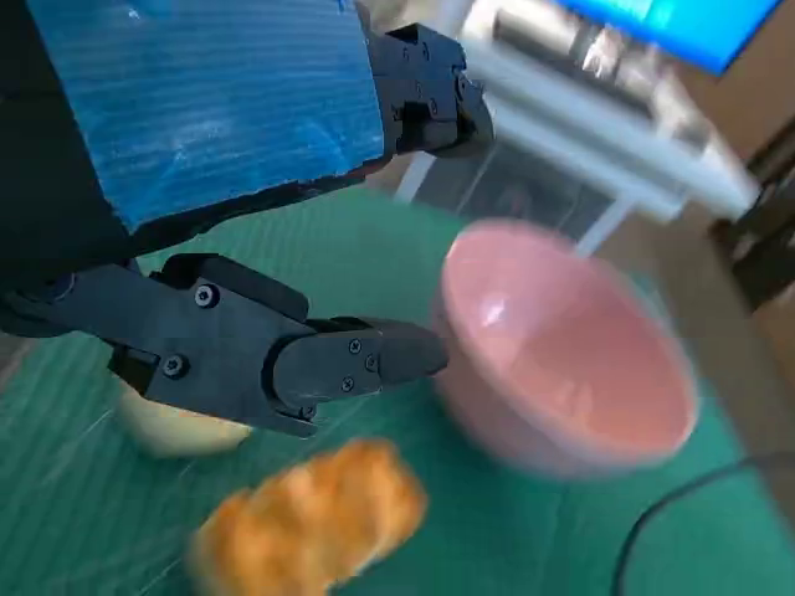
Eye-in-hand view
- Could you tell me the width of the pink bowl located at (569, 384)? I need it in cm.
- 17 cm
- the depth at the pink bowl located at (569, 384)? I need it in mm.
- 386 mm
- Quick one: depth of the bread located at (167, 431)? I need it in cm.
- 25 cm
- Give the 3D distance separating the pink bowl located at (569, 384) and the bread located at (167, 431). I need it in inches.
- 11 in
